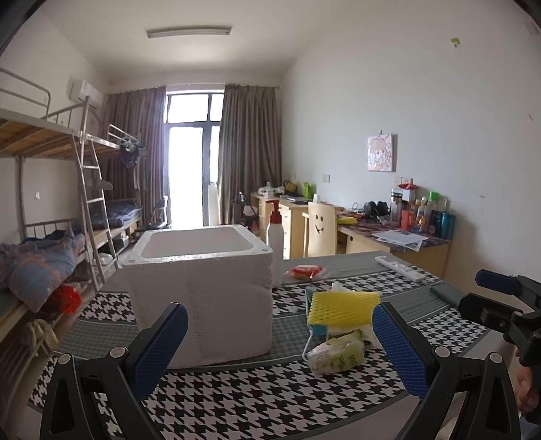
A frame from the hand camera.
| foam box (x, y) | (201, 294) |
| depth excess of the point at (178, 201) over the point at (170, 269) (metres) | 3.65 |
